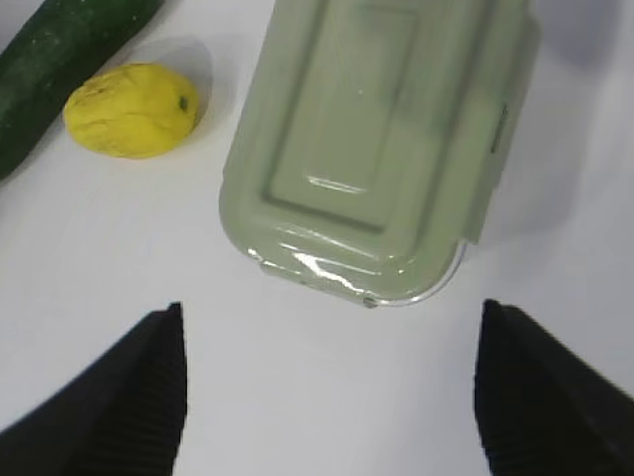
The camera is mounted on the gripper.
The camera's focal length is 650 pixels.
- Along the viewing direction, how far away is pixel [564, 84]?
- 26.9 centimetres
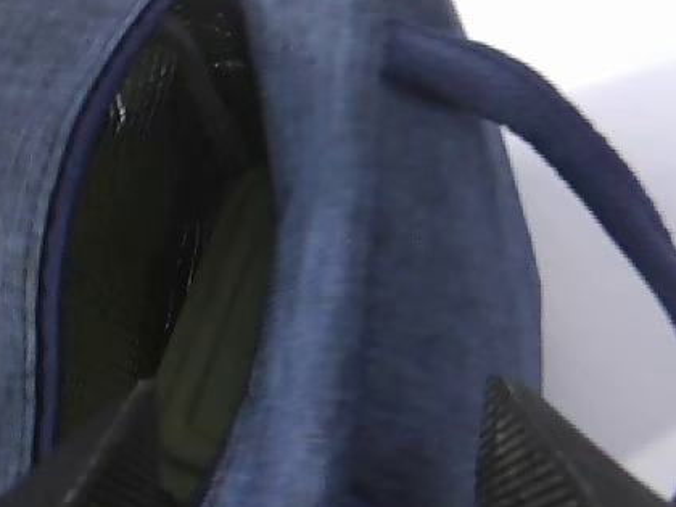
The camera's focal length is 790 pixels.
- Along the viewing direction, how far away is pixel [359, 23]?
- 16.2 centimetres
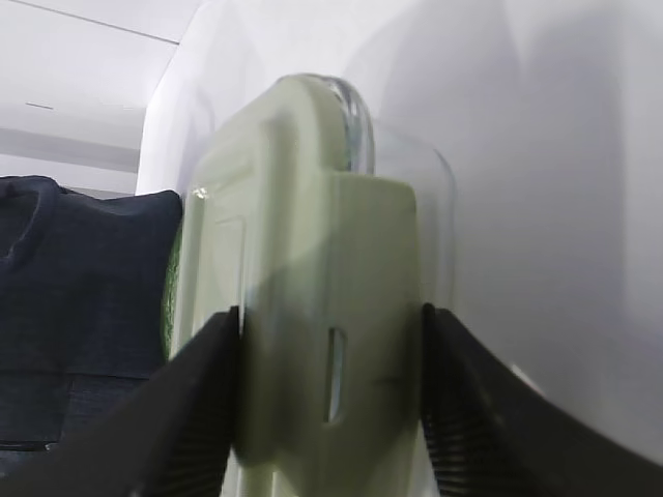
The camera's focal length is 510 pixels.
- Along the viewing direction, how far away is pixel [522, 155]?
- 13.0 centimetres
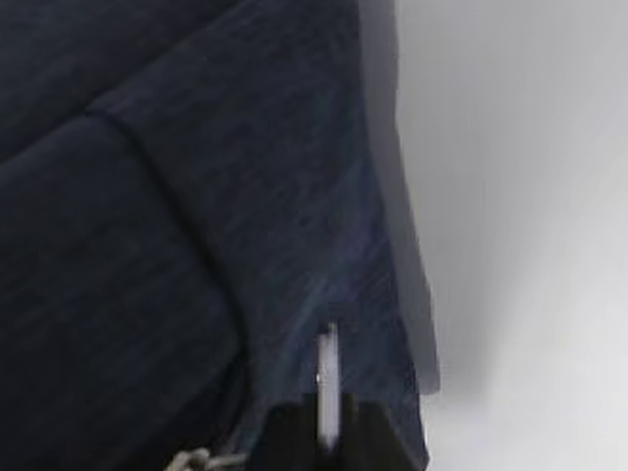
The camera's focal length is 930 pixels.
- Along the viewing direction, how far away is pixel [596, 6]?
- 18.6 centimetres
